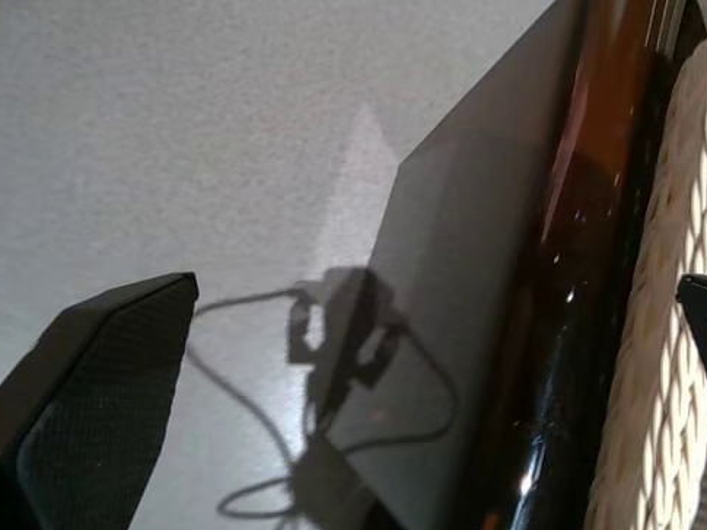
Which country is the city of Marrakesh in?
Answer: Marrakesh is in Morocco.
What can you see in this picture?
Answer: A speckled grey surface with shadows on it, a glossy reddish-brown edge, some pale woven material, and dark gripper fingers.
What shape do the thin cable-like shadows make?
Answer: They make curving loops on both sides of a chunkier shadow.
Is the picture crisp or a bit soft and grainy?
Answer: A bit soft and grainy
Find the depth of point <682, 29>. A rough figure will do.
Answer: 24 cm
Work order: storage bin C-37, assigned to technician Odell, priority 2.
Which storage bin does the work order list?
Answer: C-37
